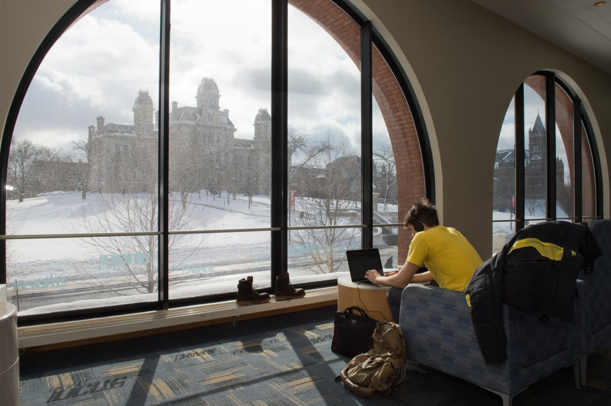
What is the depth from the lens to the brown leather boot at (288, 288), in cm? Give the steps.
Edge pixels: (274, 292), (305, 292)
Real size across the view ≈ 30.3 cm
Size in pixels = 305 − 274 = 31 px
Focal length ≈ 410 px
Depth = focal length × real size ÷ size in pixels = 410 × 30.3 ÷ 31 = 400.7 cm
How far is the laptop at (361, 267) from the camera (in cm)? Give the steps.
Edge pixels: (348, 265), (382, 265)
Real size across the view ≈ 27.9 cm
Size in pixels = 382 − 348 = 34 px
Depth = focal length × real size ÷ size in pixels = 410 × 27.9 ÷ 34 = 336.4 cm
